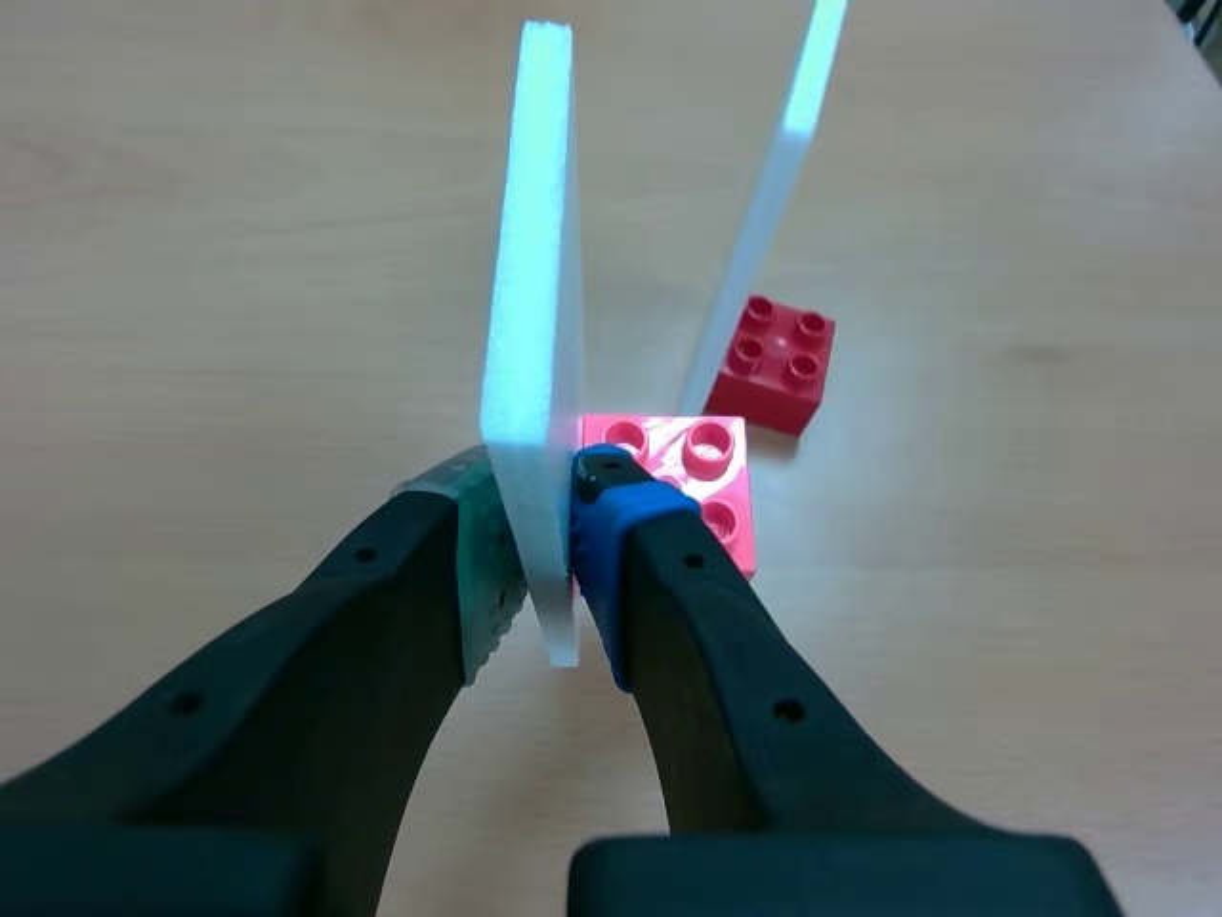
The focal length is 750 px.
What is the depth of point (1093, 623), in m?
0.206
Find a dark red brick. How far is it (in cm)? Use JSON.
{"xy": [770, 358], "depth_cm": 21.9}
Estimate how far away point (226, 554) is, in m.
0.201
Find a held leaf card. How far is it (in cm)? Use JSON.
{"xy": [535, 268], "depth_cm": 7.7}
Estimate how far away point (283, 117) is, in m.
0.288
